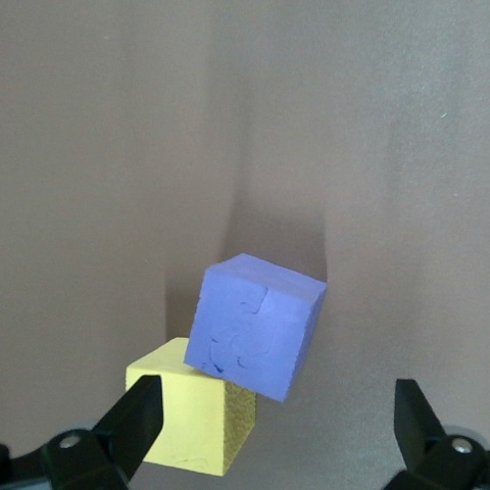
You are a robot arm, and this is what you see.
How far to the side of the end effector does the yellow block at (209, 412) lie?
Left by 4.4 cm.
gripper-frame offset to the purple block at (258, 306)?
Left by 1.4 cm, up by 2.7 cm and forward by 5.3 cm.
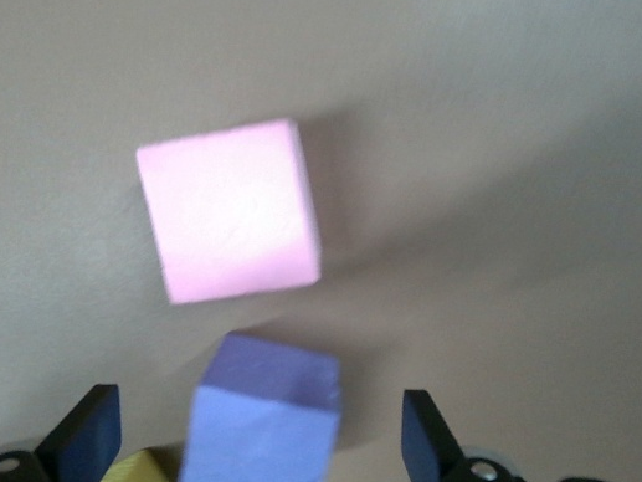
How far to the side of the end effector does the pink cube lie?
Left by 1.4 cm.
